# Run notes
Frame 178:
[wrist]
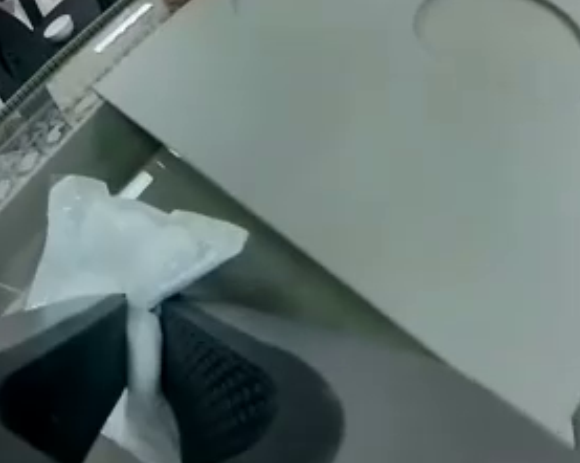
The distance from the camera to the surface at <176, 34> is 150 mm.
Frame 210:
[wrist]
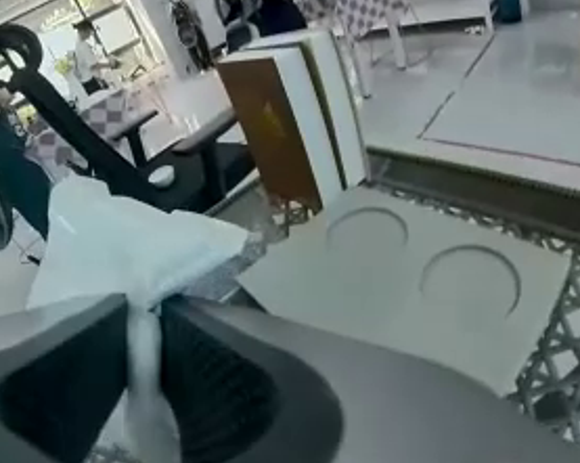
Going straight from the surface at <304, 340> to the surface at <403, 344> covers 191 mm.
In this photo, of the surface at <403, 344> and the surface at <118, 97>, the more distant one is the surface at <118, 97>.
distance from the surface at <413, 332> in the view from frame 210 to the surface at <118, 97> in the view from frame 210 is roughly 1619 mm
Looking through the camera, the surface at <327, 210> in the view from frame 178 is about 105 mm away.
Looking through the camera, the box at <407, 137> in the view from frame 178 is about 111 mm away.
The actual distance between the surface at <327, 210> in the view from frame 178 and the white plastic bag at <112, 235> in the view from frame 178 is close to 75 mm.
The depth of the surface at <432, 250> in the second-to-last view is 97 mm.
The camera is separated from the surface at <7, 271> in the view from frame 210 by 1785 mm.
